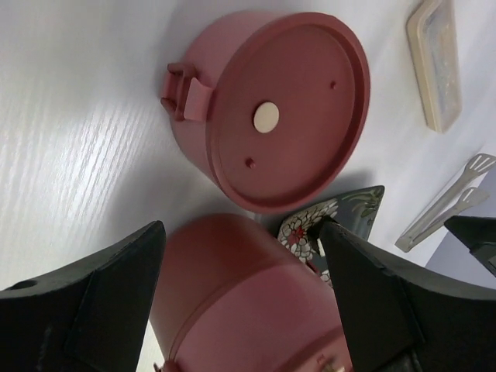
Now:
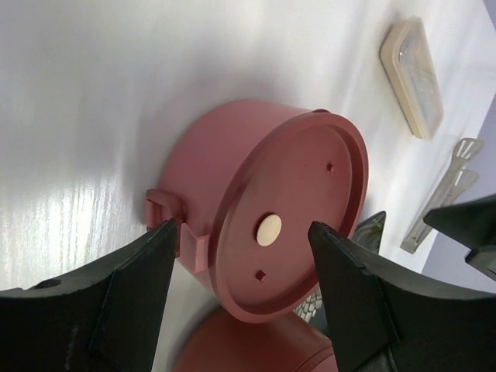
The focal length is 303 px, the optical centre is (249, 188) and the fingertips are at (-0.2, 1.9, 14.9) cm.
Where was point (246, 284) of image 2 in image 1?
[236, 163]
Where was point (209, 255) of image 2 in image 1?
[209, 110]
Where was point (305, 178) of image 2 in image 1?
[308, 84]
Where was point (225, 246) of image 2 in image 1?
[223, 115]
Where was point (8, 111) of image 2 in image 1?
out of view
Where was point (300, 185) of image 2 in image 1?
[302, 88]
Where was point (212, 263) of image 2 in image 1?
[210, 119]
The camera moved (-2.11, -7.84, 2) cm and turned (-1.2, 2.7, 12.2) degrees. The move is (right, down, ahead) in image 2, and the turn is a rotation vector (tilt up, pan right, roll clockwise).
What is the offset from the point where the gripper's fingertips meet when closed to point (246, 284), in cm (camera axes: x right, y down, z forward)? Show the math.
Match in image 1: (236, 163)
Lens distortion: small
Without the rotation = (236, 163) rotated by (1.2, -2.7, -12.2) degrees = (216, 161)
Shift in y = 161 - 284 = -123 px
Pixels from centre = 161 - 188 = -27 px
Depth = (focal length * move down - pixels from centre * move ahead) / shift = (303 * (-7.84) - (-27) * 2) / (-123) = (-2375.52 - (-54)) / (-123) = -2321.52 / (-123) = 18.9 cm
Right of the camera = (x - centre x) * depth / focal length = (246 - 249) * 18.9 / 303 = -0.2 cm
Down from the camera = (y - centre y) * depth / focal length = (284 - 188) * 18.9 / 303 = 6.0 cm
From the fingertips = (right, down, depth) - fingertips = (-0.2, 6.0, 18.9) - (-0.2, 1.9, 14.9) = (0.0, 4.1, 4.0) cm
If I closed now, would that point be between the fingertips? no
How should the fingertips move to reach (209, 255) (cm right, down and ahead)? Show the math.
Match in image 1: (209, 110)
Lens distortion: small
Without the rotation = (209, 110) rotated by (1.2, -2.7, -12.2) degrees = (178, 114)
Shift in y = 114 - 255 = -141 px
Pixels from centre = 114 - 188 = -74 px
Depth = (focal length * move down - pixels from centre * move ahead) / shift = (303 * (-7.84) - (-74) * 2) / (-141) = (-2375.52 - (-148)) / (-141) = -2227.52 / (-141) = 15.8 cm
Right of the camera = (x - centre x) * depth / focal length = (209 - 249) * 15.8 / 303 = -2.1 cm
Down from the camera = (y - centre y) * depth / focal length = (255 - 188) * 15.8 / 303 = 3.5 cm
From the fingertips = (right, down, depth) - fingertips = (-2.1, 3.5, 15.8) - (-0.2, 1.9, 14.9) = (-1.9, 1.6, 0.9) cm
If I closed now, would that point be between the fingertips? maybe
